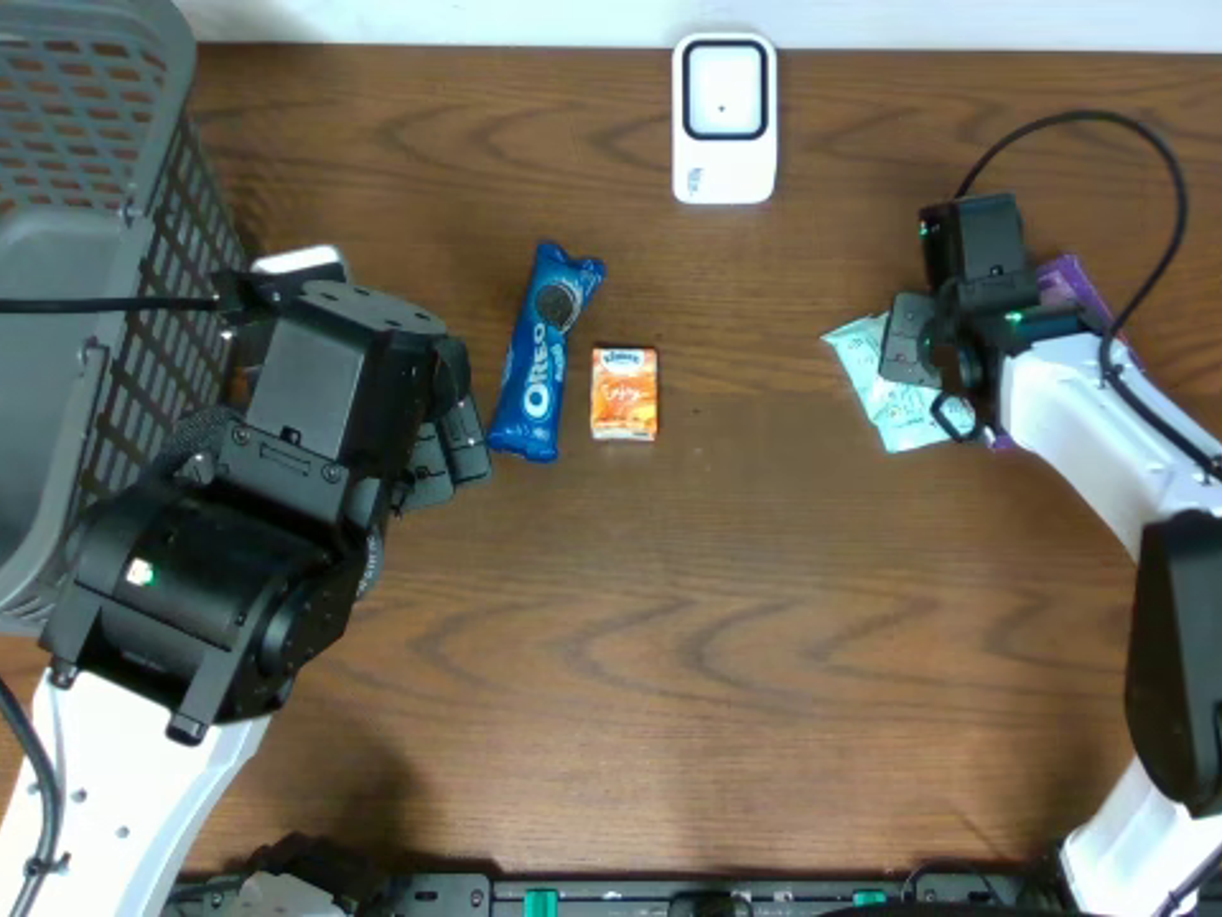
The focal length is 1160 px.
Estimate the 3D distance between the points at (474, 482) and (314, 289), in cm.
16.8
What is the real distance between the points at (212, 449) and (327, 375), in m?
0.18
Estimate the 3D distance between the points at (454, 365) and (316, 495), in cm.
16.0
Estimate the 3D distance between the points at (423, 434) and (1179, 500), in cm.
34.1
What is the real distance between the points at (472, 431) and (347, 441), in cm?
14.9
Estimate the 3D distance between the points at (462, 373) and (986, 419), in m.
0.31
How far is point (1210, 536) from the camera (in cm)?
47.3
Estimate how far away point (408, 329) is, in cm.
43.1
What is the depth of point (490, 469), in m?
0.58
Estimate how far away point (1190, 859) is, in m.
0.57
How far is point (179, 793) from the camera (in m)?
0.38
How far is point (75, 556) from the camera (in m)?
0.40
